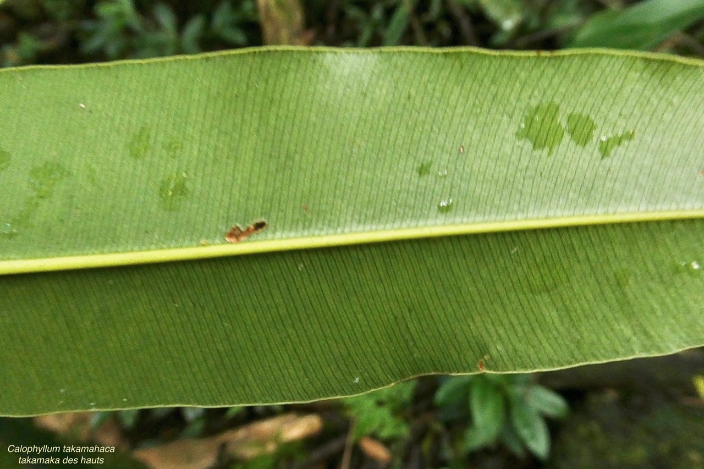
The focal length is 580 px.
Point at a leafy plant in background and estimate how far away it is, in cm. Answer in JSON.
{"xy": [500, 410], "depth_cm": 18.2}
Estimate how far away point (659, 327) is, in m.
0.107
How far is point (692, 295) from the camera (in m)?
0.107
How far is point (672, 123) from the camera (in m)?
0.107
